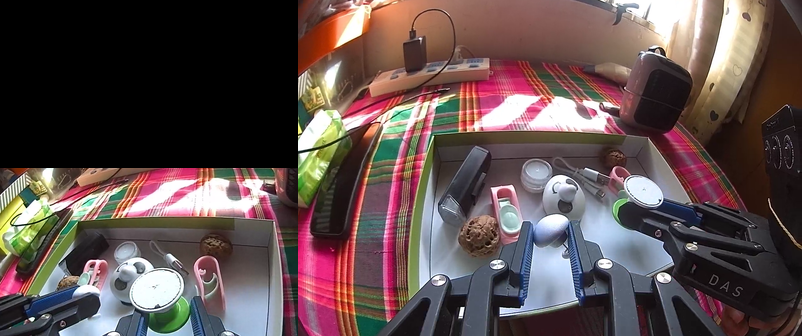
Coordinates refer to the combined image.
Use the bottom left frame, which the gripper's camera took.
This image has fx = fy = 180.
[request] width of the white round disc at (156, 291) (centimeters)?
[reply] Approx. 3.4 centimeters.
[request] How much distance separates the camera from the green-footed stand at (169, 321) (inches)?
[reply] Approx. 4.4 inches.
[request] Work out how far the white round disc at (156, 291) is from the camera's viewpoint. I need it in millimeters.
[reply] Approx. 106 millimeters.
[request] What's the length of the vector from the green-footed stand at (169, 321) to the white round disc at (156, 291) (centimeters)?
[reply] Approx. 2.4 centimeters.
